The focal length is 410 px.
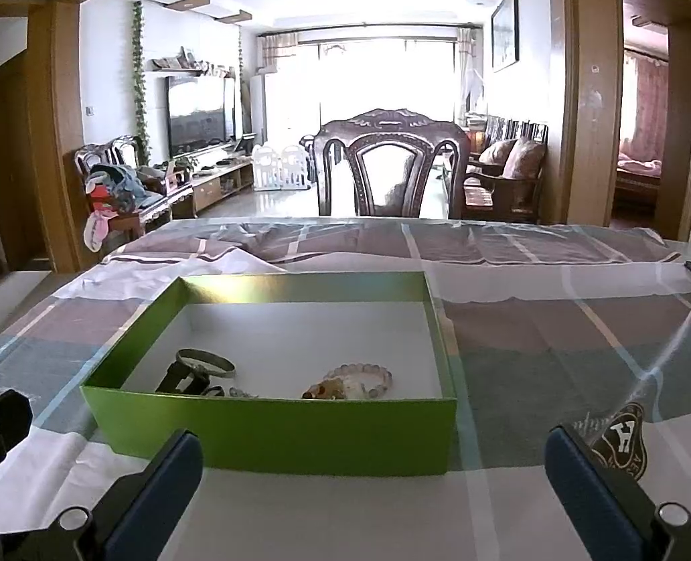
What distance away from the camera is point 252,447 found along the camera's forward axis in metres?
0.266

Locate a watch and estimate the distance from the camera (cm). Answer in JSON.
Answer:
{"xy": [198, 373], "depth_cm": 35.3}

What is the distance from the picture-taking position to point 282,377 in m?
0.382

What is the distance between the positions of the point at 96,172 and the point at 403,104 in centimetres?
413.6

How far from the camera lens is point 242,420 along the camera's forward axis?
0.255 meters

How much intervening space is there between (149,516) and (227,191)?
4858mm

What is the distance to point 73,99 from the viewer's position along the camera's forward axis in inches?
102.22

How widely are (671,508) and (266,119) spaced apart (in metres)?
6.298

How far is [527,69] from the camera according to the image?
2.900 meters

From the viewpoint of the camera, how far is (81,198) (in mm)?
2877

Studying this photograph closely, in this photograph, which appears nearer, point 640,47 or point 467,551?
point 467,551

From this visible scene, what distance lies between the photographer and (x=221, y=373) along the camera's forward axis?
1.229 feet

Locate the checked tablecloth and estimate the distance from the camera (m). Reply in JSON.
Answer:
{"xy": [550, 347], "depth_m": 0.408}

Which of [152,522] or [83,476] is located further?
[83,476]

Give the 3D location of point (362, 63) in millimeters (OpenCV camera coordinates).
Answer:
(191, -3084, 5290)

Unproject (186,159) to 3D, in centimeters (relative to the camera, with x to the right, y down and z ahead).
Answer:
(-168.1, -128.6, 400.2)

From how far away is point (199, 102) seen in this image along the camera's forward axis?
444.7 centimetres

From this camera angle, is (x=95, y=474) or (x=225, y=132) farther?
(x=225, y=132)

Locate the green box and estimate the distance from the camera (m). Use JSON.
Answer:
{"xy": [275, 430], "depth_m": 0.257}

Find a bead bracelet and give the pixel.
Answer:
(359,380)

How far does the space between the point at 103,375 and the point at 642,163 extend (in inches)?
229.88
